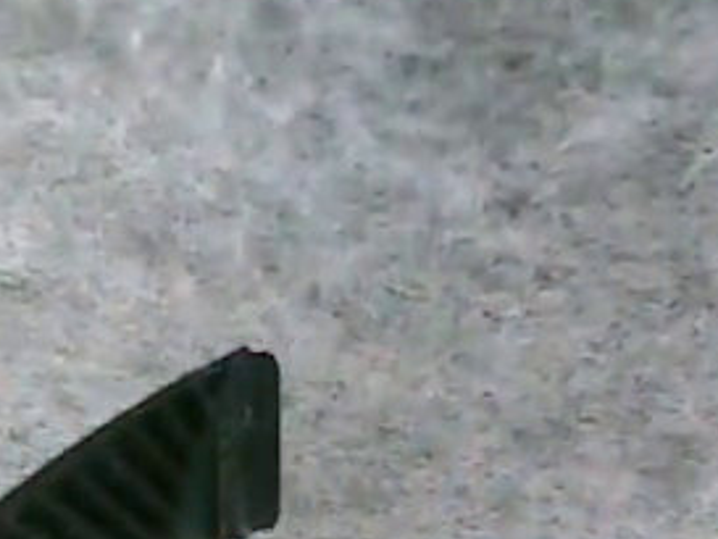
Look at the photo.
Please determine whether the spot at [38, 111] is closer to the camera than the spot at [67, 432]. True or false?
True

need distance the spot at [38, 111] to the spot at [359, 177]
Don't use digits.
Four centimetres

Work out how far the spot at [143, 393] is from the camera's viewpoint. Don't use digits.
Eighteen centimetres

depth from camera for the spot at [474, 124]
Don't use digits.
Thirteen centimetres

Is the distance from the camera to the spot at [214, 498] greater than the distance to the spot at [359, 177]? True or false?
False

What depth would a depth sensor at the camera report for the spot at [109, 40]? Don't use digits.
Thirteen centimetres

